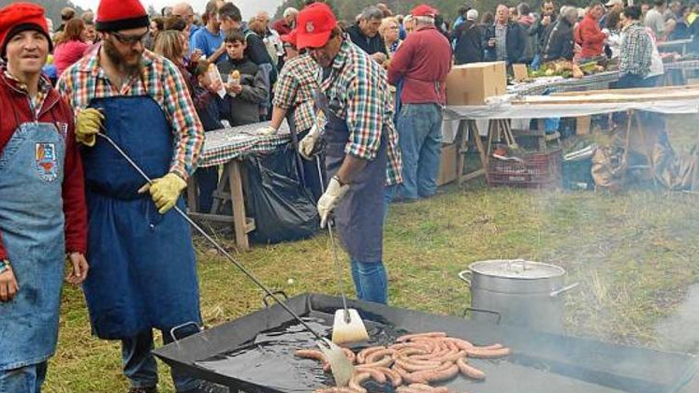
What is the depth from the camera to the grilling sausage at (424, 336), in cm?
374.4
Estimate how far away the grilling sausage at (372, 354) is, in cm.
359.4
